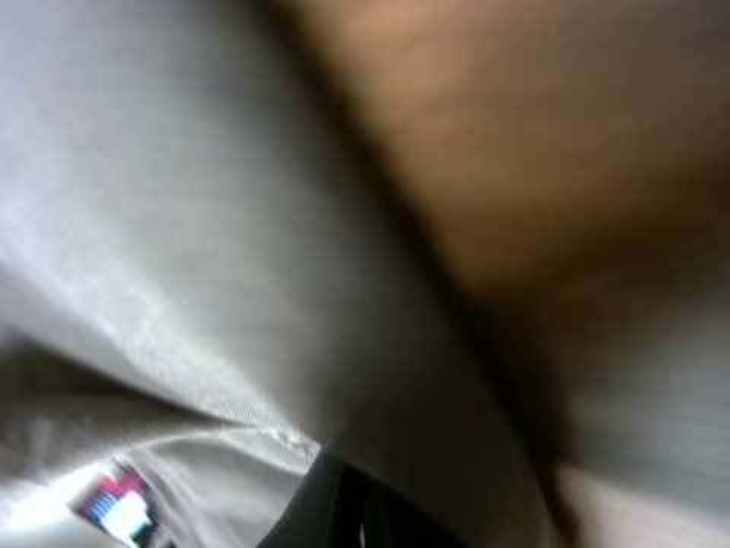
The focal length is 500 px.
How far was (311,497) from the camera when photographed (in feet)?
0.213

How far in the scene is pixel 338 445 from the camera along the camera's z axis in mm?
82

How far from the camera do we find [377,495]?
0.215ft

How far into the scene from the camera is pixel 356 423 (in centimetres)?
9.0

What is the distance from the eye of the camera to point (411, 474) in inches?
3.18

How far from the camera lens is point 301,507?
62 millimetres

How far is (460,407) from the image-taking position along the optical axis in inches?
3.43
